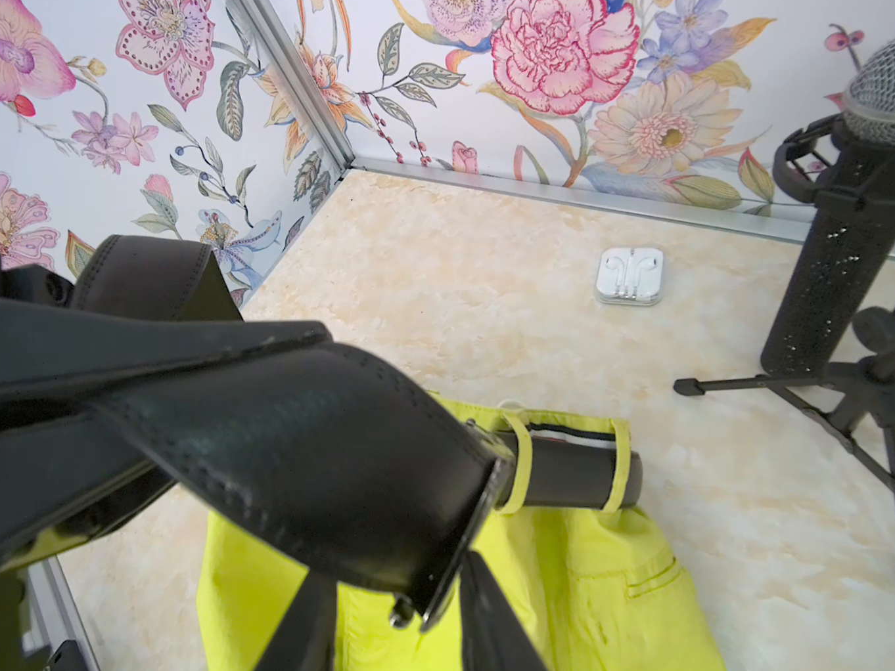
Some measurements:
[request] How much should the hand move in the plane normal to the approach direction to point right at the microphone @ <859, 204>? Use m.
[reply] Right by 0.233 metres and up by 0.042 metres
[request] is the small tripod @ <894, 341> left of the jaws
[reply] No
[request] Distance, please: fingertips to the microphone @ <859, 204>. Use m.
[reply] 0.289 metres
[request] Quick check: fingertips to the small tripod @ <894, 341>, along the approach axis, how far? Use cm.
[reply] 13.0 centimetres
